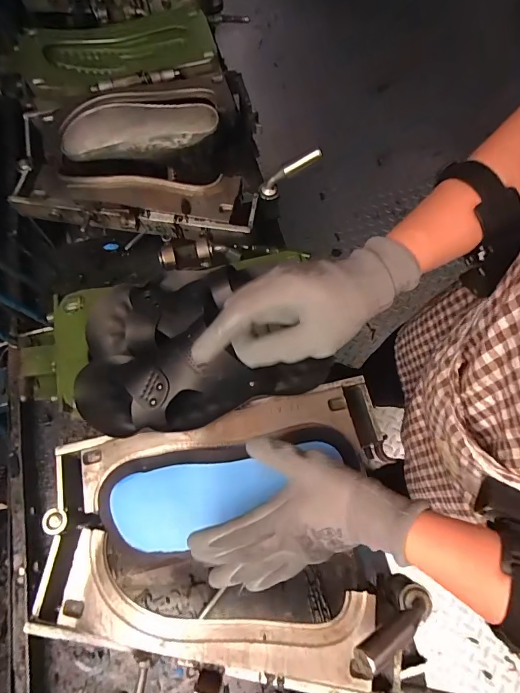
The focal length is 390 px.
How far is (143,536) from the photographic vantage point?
416 millimetres

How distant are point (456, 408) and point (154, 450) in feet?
1.075

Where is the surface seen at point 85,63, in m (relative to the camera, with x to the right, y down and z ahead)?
(-0.350, -0.570, 0.785)

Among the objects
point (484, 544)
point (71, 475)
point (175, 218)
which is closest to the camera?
point (484, 544)

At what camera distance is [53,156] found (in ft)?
2.139

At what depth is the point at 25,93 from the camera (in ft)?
2.359

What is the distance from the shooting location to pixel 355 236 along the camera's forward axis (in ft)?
5.302

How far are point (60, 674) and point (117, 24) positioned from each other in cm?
113.8

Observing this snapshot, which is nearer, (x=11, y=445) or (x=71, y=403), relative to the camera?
(x=71, y=403)

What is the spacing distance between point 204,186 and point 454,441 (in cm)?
51.1

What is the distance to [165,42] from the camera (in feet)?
2.667

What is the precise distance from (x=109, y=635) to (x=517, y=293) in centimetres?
49.6

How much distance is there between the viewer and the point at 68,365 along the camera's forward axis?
0.499 meters

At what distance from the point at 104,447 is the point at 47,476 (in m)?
0.217

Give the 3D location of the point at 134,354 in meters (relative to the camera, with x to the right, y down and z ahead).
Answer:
(-0.161, 0.010, 0.501)

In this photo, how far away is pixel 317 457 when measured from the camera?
0.361 meters

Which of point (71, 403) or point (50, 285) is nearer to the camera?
point (71, 403)

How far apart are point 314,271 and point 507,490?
0.830 ft

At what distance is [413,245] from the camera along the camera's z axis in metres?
0.336

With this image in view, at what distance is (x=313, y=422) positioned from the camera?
477mm

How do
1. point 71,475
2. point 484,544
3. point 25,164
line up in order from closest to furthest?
point 484,544
point 71,475
point 25,164

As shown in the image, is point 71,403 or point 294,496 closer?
point 294,496

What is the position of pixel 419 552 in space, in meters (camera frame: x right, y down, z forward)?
(0.127, 0.164, 0.311)
